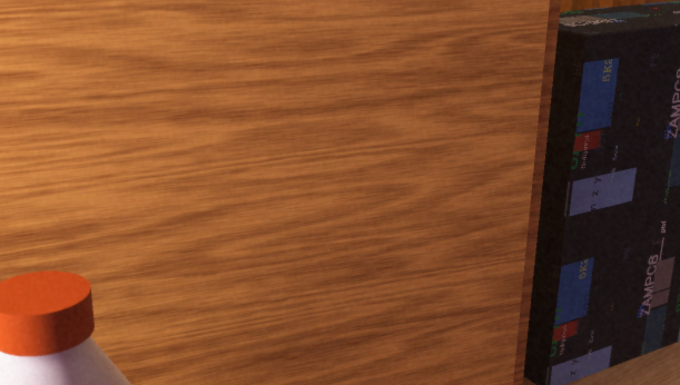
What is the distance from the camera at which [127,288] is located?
1.136 ft

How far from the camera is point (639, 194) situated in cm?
49.7

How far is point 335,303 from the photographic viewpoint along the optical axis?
388 millimetres

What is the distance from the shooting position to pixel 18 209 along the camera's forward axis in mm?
319

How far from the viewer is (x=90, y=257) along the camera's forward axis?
1.103 feet

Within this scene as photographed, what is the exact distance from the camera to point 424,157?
384mm

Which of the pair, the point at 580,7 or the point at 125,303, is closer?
the point at 125,303

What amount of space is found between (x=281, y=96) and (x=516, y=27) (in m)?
0.109

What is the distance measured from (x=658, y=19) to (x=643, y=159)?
77 millimetres

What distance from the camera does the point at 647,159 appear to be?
0.492m

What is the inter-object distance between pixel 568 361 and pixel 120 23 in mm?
323

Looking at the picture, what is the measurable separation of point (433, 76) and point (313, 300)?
108 mm

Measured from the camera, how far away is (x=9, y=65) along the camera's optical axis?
0.303 metres

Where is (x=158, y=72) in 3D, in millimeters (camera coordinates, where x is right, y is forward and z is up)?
(-66, 325, 43)

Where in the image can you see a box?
(647, 179)

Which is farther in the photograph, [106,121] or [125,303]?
[125,303]

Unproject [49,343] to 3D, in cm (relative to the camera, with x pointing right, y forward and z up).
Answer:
(-8.2, 25.2, -4.3)
